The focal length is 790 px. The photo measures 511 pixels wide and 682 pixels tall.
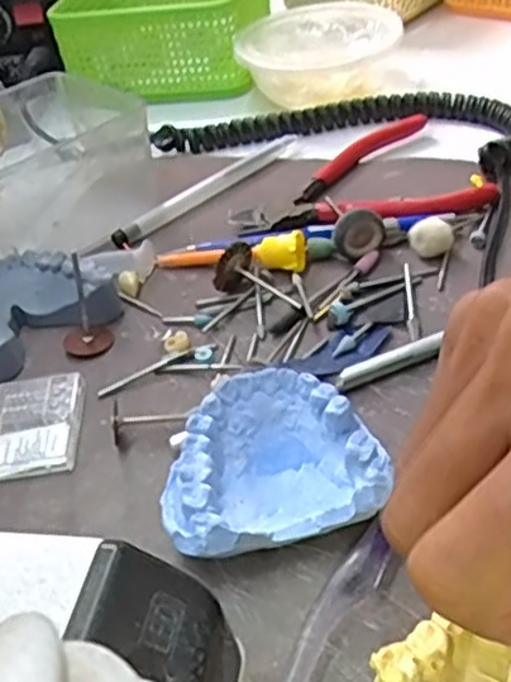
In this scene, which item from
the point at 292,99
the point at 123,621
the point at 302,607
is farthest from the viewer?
the point at 292,99

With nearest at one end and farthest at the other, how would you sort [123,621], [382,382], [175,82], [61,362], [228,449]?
[123,621]
[228,449]
[382,382]
[61,362]
[175,82]

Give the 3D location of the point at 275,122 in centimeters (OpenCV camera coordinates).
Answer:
(1.2, -12.9, 45.8)

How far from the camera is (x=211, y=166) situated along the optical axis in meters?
0.45

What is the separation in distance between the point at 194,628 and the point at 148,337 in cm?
17.3

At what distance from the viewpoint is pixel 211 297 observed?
0.35m

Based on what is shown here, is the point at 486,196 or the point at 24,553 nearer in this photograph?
the point at 24,553

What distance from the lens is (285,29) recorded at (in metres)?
0.49

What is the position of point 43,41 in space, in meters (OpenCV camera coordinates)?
(-0.145, -0.205, 0.532)

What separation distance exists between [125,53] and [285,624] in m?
0.40

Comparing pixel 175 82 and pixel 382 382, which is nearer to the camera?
pixel 382 382

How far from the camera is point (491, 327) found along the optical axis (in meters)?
0.18

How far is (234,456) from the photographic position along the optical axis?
0.864 feet

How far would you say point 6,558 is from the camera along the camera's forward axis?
7.15 inches

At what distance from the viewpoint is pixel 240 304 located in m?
0.35

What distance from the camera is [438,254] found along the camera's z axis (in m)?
0.35

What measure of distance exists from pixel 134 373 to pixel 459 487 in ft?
0.60

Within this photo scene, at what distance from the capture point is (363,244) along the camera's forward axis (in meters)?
0.35

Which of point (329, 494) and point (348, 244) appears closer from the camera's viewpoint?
point (329, 494)

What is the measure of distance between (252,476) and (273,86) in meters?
0.29

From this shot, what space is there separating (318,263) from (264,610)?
0.562 ft

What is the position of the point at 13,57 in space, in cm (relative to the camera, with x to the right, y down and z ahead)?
(-17.1, -20.0, 54.8)

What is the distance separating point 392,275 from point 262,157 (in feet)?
0.42
